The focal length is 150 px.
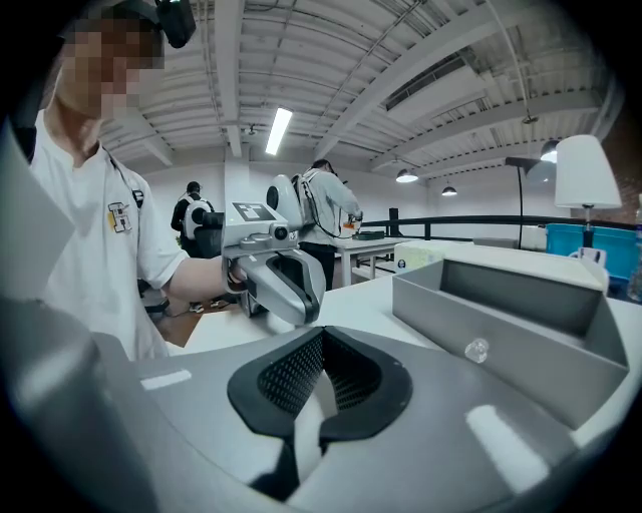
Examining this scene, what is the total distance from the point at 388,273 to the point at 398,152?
3.057m

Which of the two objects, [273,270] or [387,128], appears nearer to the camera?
[273,270]

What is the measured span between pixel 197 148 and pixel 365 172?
4282mm

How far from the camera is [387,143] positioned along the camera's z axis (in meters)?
3.009

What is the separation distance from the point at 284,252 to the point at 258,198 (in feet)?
11.126

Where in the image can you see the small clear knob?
(476, 350)

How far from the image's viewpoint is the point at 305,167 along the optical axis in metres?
3.347

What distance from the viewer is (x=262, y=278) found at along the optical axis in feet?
0.426

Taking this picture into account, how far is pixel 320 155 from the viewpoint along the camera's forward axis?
314.1 centimetres

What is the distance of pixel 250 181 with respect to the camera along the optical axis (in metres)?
3.006

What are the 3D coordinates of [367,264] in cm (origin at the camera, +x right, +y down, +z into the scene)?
(85.9, 17.6, 281.0)

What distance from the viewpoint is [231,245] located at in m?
0.172

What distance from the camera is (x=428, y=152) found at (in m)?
2.988

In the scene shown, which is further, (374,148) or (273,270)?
(374,148)

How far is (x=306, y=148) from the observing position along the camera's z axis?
3250 millimetres

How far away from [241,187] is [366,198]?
10.270 feet

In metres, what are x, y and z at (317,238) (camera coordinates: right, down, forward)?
(-0.034, -0.110, 1.038)

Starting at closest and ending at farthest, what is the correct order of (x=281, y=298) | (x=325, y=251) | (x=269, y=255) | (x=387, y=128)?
1. (x=281, y=298)
2. (x=269, y=255)
3. (x=325, y=251)
4. (x=387, y=128)
